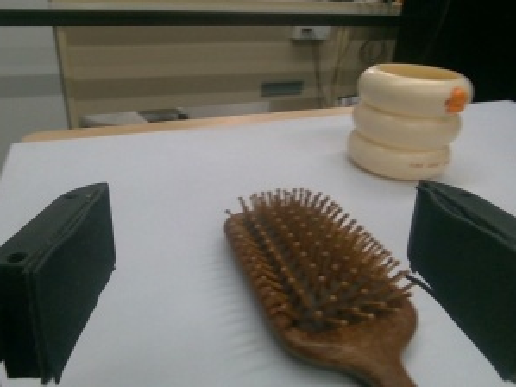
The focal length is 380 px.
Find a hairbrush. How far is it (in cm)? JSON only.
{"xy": [320, 272], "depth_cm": 20.2}
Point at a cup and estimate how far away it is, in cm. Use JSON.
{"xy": [408, 120], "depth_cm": 34.4}
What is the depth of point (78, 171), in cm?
36.4
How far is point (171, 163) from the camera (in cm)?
38.8
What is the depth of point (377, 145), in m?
0.368
